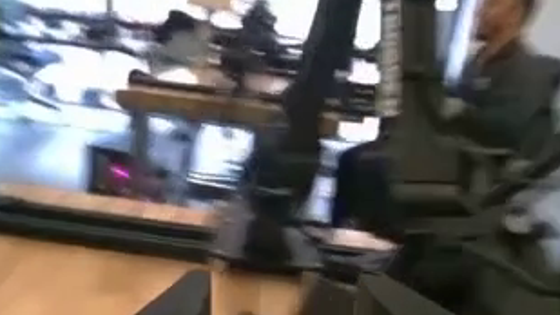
Q1. Camera-to-point at column 86, row 279 range, in centimeters?
A1. About 60.3cm

Q2. Camera-to-point at column 395, row 102 range, in centimeters?
A2. About 46.0cm

Q3. Camera-to-point at column 241, row 283 range, in centimeters?
A3. About 64.5cm

Q4. Camera-to-point at column 379, row 163 range, in centimeters?
A4. About 45.0cm

Q5. Camera-to-point at column 102, row 0 range, in centimeters?
A5. About 410.3cm

Q6. Camera-to-point at column 104, row 308 range, in centimeters?
A6. About 55.0cm

